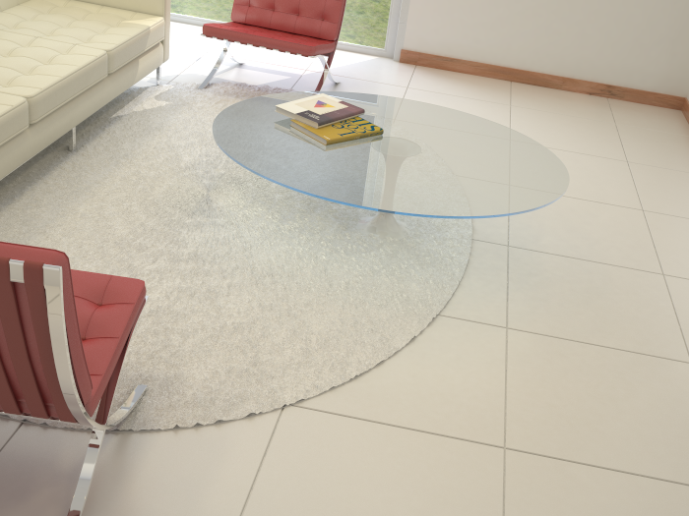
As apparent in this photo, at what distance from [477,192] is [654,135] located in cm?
269

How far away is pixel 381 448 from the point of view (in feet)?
8.64

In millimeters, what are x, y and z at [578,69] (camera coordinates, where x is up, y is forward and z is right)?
(1351, 6130, 1671)

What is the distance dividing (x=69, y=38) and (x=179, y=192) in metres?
1.10

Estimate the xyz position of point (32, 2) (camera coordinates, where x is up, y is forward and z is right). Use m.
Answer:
(1.42, 4.85, -1.73)

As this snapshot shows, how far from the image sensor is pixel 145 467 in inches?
96.9

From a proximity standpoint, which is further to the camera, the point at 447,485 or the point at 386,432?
the point at 386,432

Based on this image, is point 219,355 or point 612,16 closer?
point 219,355

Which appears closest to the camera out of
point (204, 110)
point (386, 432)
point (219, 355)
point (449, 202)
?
point (386, 432)

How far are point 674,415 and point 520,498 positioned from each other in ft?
2.52

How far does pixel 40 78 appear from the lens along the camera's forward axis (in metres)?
3.83

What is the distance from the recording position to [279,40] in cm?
499

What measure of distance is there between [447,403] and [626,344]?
0.87m

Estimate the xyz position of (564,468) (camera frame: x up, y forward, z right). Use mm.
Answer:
(-639, 2648, 668)

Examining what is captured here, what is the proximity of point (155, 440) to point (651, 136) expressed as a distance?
13.5 feet

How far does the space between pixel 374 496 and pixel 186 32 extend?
4.67 metres

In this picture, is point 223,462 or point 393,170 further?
point 393,170

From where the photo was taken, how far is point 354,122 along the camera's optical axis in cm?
384

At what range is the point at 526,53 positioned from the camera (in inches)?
242

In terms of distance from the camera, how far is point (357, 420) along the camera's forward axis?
2.74 meters

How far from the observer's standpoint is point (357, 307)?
3.30 metres

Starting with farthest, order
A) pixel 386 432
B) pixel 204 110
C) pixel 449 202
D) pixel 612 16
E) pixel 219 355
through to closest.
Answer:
pixel 612 16
pixel 204 110
pixel 449 202
pixel 219 355
pixel 386 432

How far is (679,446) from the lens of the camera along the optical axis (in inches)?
110
